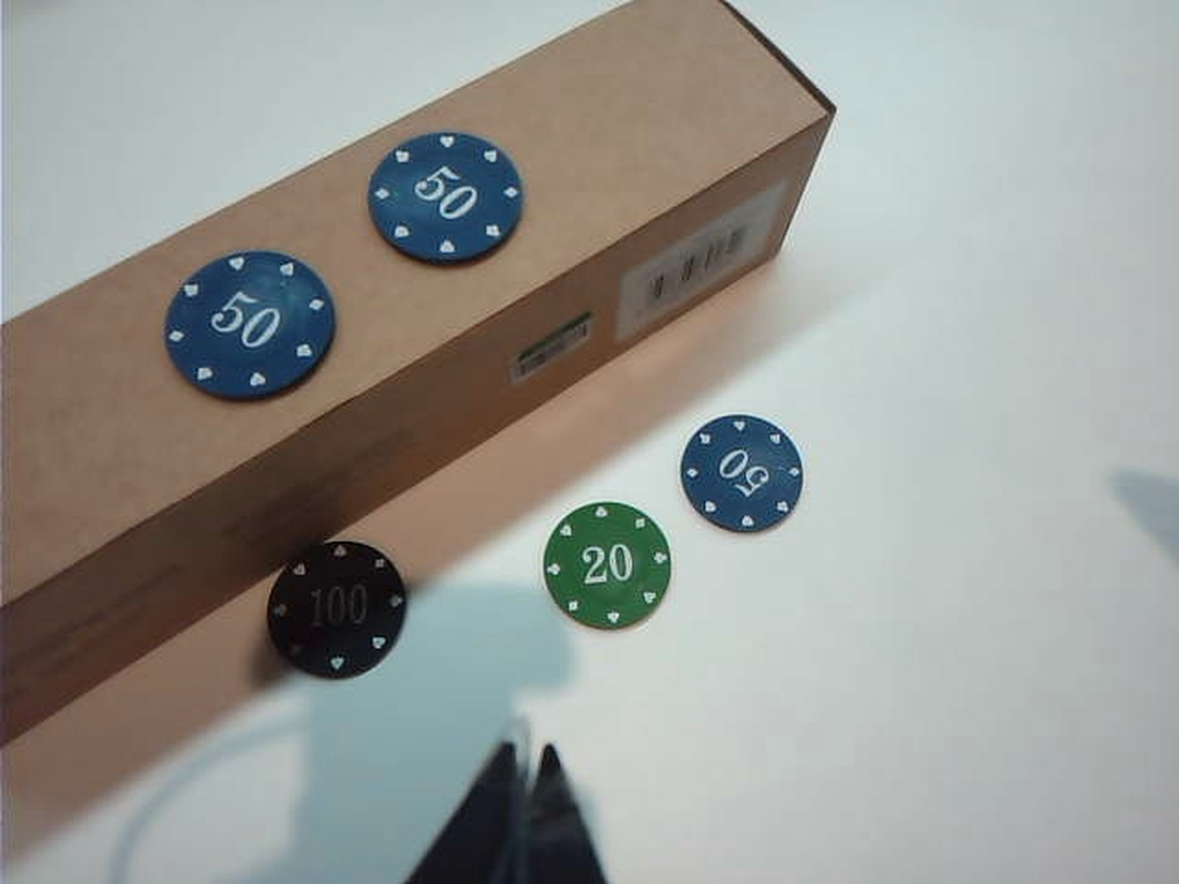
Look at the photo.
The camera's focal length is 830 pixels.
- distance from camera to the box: 22.7 cm.
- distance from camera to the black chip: 24.5 cm.
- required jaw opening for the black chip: 3.9 cm.
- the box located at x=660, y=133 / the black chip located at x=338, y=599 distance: 16.1 cm.
